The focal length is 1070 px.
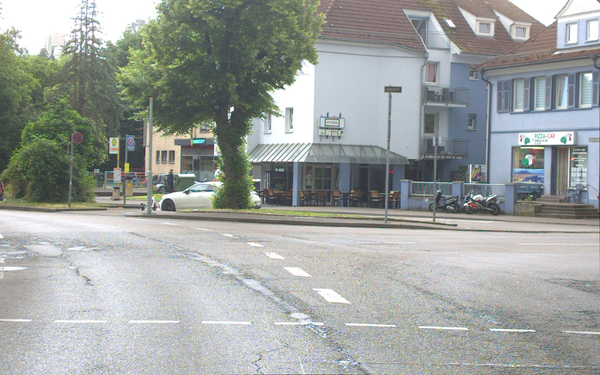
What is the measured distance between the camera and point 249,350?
9039 mm

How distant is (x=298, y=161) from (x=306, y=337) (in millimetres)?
53801

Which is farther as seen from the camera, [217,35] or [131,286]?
[217,35]

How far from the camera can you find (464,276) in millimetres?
16591

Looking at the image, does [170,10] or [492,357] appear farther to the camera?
[170,10]

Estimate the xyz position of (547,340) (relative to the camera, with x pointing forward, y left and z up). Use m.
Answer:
(10.04, -2.34, -1.46)

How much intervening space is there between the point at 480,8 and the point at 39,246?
46768mm

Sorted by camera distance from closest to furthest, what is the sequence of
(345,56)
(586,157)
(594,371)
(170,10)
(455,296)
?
(594,371) < (455,296) < (170,10) < (586,157) < (345,56)

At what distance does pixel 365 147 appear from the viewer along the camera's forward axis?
57.5 meters

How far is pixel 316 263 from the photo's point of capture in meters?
17.8

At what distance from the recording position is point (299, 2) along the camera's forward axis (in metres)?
34.4

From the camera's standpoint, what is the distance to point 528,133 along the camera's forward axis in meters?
52.5

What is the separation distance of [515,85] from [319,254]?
35643 millimetres

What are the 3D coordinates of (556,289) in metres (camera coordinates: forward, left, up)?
(15.15, -3.66, -1.49)

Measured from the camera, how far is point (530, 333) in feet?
34.6

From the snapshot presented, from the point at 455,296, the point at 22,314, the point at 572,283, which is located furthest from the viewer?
the point at 572,283

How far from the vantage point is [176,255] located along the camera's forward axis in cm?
1853

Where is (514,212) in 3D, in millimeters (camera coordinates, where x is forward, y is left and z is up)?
(48564, -9816, -1284)

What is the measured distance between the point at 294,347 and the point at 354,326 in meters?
1.43

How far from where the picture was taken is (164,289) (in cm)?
1330

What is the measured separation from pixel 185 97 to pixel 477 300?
1003 inches

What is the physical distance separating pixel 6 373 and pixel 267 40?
89.7 ft
